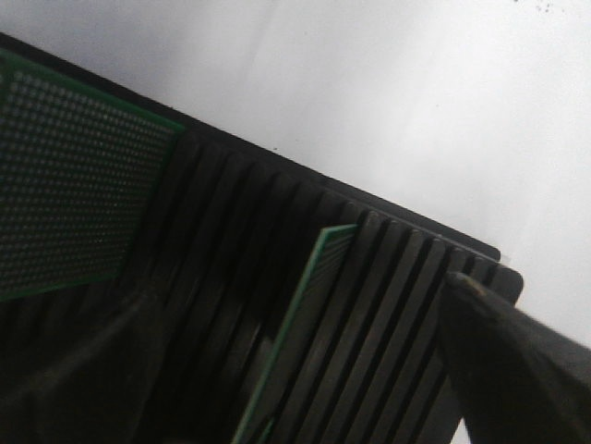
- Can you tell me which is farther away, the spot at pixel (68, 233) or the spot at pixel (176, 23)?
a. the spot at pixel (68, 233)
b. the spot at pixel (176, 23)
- b
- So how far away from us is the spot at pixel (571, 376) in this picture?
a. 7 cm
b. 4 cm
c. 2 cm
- a
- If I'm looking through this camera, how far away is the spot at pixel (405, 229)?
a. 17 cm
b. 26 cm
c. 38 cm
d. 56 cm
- a
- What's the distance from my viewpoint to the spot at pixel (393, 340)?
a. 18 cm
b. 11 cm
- a
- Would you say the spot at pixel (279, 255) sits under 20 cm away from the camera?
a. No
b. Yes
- b
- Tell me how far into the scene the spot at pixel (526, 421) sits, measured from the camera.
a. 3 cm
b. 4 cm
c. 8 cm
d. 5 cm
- c
